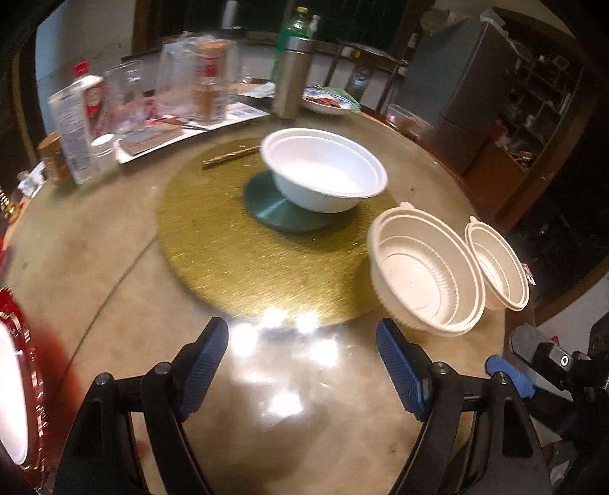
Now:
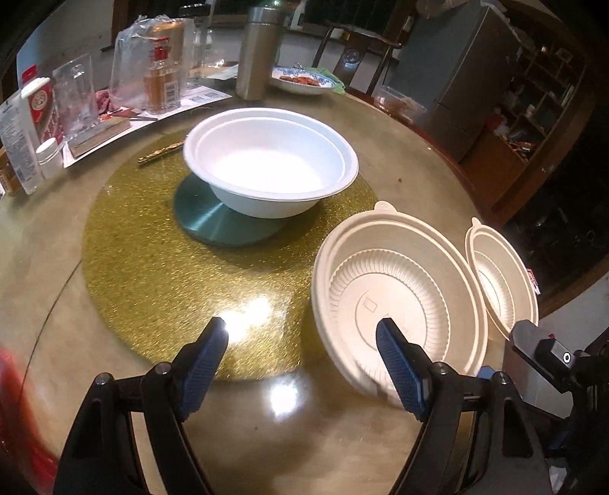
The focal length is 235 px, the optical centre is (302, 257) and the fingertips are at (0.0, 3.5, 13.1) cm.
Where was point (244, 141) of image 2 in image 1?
[298, 155]
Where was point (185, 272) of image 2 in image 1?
[261, 249]
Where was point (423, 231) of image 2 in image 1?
[435, 224]
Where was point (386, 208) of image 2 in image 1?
[408, 206]
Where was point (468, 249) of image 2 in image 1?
[468, 240]
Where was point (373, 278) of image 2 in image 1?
[400, 258]
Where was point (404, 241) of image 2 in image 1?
[421, 231]
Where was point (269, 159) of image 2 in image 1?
[315, 169]
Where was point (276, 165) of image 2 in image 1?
[321, 174]
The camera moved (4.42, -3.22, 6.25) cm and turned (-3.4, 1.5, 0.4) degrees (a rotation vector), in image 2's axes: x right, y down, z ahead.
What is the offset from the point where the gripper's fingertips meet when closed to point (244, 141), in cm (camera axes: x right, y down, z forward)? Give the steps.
Match in image 1: (298, 155)
Lens distortion: too large to triangulate
Depth ≈ 21.2 cm
Right of the camera ≈ -5.9 cm
Down from the camera ≈ -11.8 cm
Offset = (right, down, depth) − fingertips = (-5.9, -11.8, 21.2) − (0.0, 3.5, 13.1) = (-5.9, -15.3, 8.1) cm
Between the fingers? no
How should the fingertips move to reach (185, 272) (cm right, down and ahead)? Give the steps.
Match in image 1: (261, 249)
Lens distortion: too large to triangulate
Depth ≈ 16.5 cm
Right of the camera ≈ -9.0 cm
Down from the camera ≈ 1.1 cm
Offset = (right, down, depth) − fingertips = (-9.0, 1.1, 16.5) − (0.0, 3.5, 13.1) = (-9.0, -2.4, 3.4) cm
Between the fingers? no
